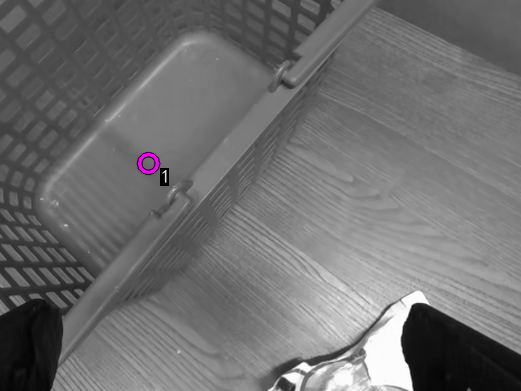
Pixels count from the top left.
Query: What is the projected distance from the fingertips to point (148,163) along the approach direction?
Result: 392 mm
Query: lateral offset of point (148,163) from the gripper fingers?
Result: Left 107 mm
